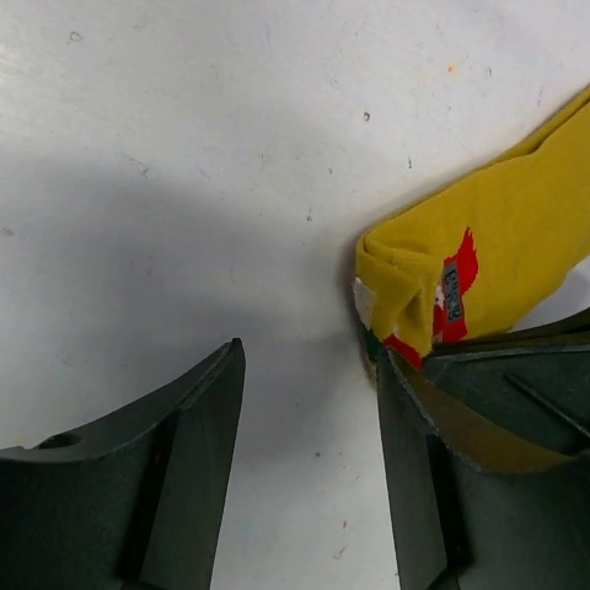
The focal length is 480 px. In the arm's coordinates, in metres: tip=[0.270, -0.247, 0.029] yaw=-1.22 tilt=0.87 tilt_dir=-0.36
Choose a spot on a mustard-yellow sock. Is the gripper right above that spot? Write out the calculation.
Mustard-yellow sock: pixel (451, 269)
Where the gripper would land: (278, 338)
Gap right in the picture ≈ 0.067 m
Gap up in the picture ≈ 0.018 m
Picture right, in the arm's axes = (cos(yaw), sin(yaw)) = (cos(-1.22), sin(-1.22)) = (0.344, -0.939)
Picture up, in the arm's axes = (-sin(yaw), cos(yaw)) = (0.939, 0.344)
Move = gap right × picture right + gap up × picture up = 0.067 × (0.344, -0.939) + 0.018 × (0.939, 0.344) = (0.040, -0.057) m
Goal = tip + move = (0.270, -0.247) + (0.040, -0.057) = (0.310, -0.304) m
Length of the move = √(0.040² + (-0.057)²) = 0.070 m
Lined up (within 0.02 m)? 0.070 ≥ 0.02, so no
